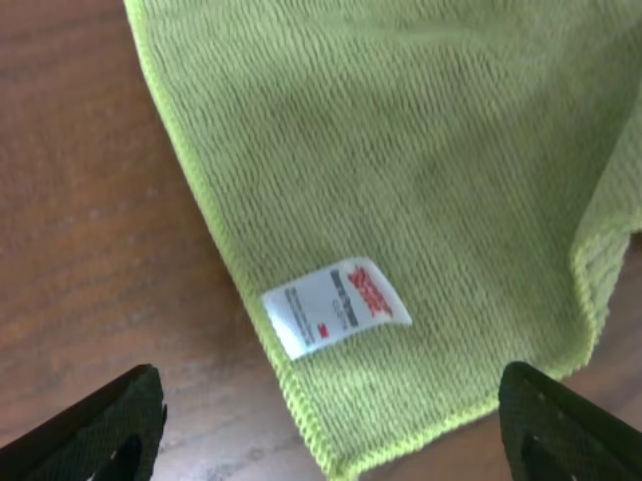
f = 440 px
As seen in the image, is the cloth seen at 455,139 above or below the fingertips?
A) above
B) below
A
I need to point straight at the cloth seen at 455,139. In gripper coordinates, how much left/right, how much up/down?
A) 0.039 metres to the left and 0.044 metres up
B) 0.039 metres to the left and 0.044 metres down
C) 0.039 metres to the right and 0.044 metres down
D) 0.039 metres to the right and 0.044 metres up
D
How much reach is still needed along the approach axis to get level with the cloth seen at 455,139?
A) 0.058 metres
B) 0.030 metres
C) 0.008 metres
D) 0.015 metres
A
